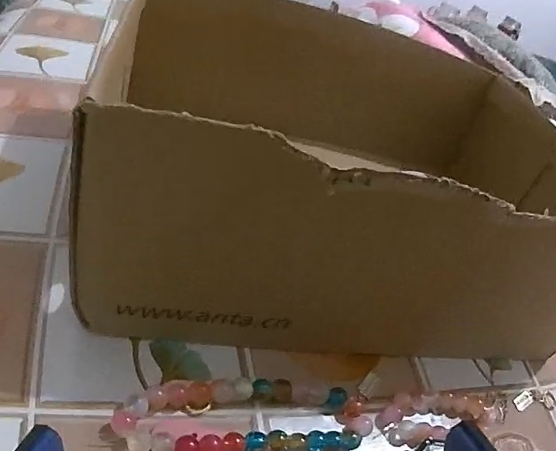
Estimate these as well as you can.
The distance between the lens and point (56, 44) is 46.8 cm.
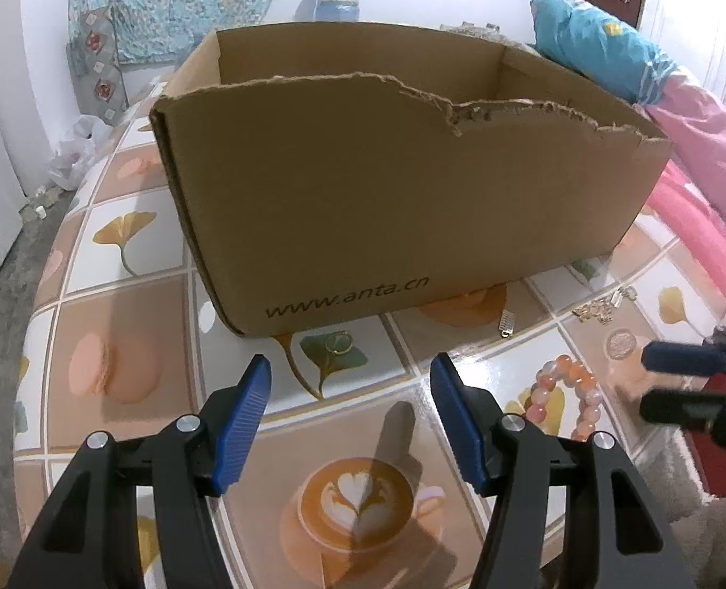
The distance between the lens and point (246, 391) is 9.4 cm.
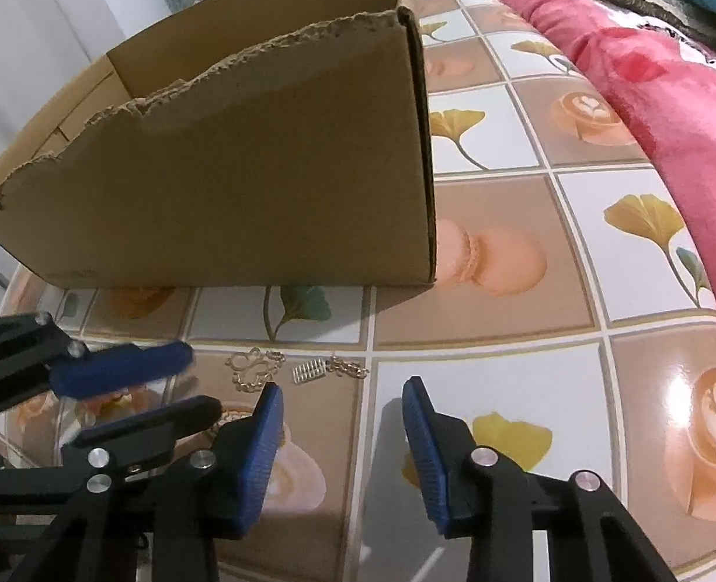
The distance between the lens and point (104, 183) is 11.0 cm.
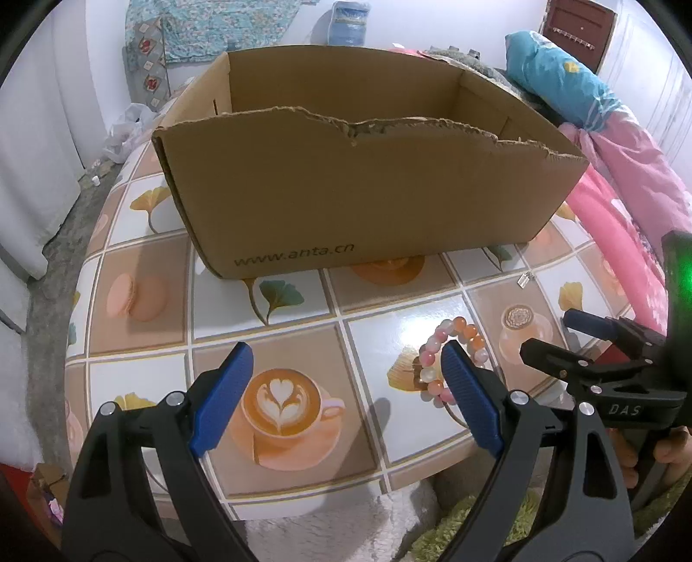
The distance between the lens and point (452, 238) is 19.0 cm.
